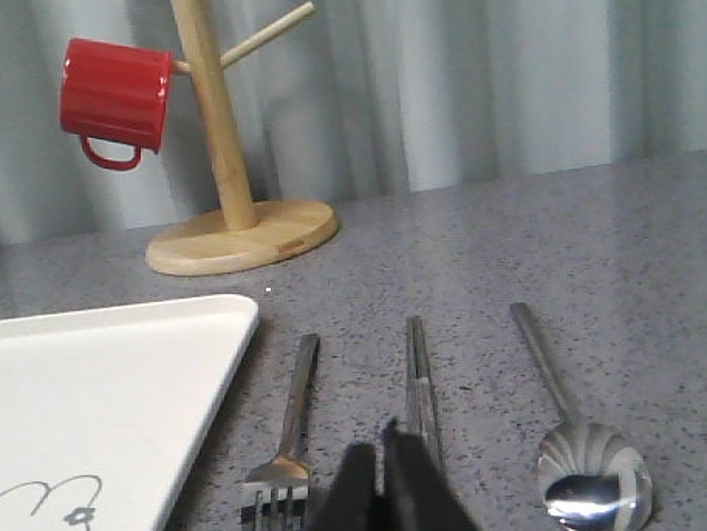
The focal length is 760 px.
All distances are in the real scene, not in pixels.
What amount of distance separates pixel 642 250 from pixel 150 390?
293mm

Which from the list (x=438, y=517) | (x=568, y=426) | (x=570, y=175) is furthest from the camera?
(x=570, y=175)

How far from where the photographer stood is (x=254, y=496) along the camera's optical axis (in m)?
0.264

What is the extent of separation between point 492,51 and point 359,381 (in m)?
0.376

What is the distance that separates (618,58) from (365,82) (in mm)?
206

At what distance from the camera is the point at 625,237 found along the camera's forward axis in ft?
1.572

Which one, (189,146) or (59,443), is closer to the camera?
(59,443)

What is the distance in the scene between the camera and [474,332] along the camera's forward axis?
38.8cm

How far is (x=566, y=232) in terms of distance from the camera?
50.5cm

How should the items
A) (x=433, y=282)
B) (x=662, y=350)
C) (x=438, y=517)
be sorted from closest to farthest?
1. (x=438, y=517)
2. (x=662, y=350)
3. (x=433, y=282)

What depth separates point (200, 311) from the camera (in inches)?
17.89

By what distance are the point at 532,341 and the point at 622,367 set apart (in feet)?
0.155

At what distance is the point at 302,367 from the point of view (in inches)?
14.89

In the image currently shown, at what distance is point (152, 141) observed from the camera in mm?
535

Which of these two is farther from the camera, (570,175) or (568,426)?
(570,175)

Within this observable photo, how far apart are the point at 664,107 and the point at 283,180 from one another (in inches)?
12.96

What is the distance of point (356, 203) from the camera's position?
657mm

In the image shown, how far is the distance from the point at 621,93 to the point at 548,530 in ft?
1.555

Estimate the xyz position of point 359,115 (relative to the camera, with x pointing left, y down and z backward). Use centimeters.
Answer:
(-0.5, -12.9, -65.9)

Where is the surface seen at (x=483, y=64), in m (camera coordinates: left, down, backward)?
(-0.108, -0.167, -0.636)

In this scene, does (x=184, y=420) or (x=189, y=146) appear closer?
(x=184, y=420)

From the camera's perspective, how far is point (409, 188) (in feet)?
2.198

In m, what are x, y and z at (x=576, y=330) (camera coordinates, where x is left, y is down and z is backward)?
(-0.110, 0.032, -0.372)
